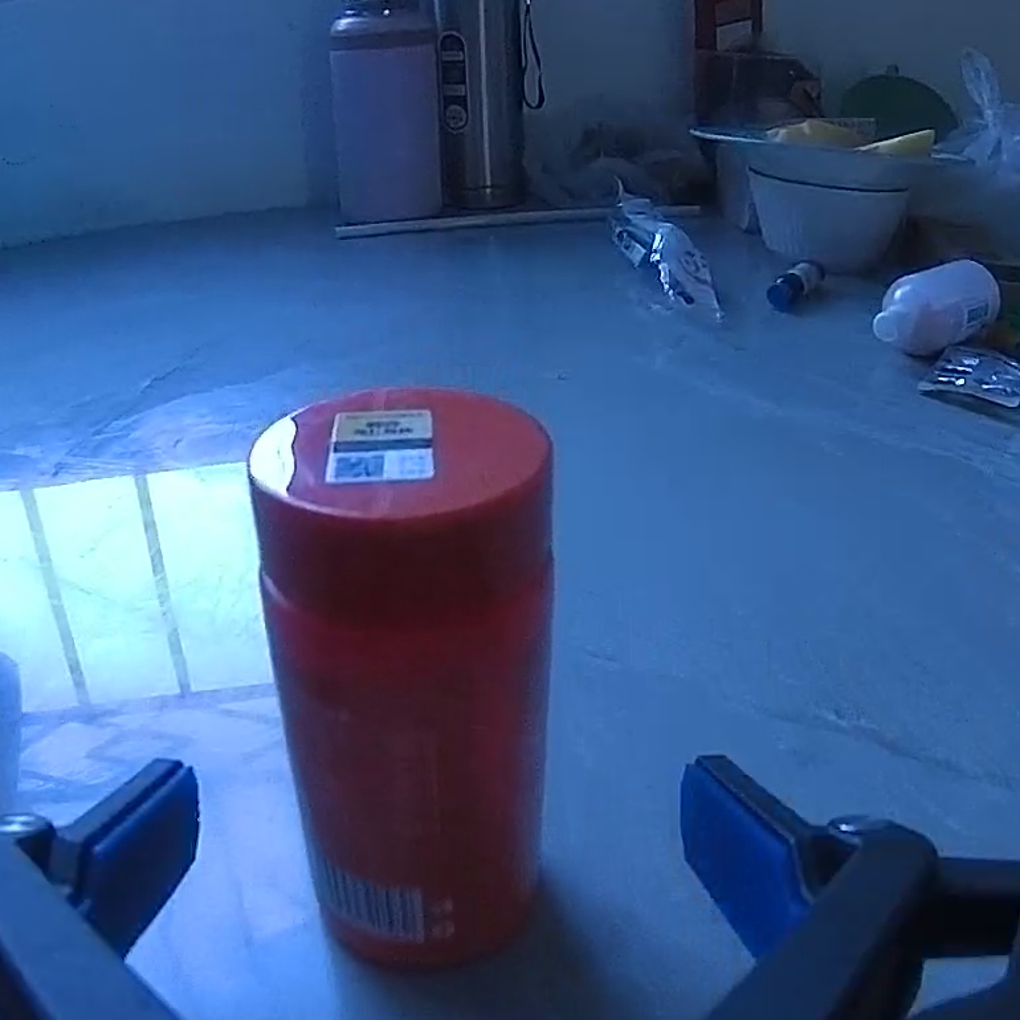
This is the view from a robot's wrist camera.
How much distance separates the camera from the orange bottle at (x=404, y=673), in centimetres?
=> 14.8 centimeters
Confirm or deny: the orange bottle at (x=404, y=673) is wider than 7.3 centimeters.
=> no
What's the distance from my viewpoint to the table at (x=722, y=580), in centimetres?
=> 30.8 centimeters
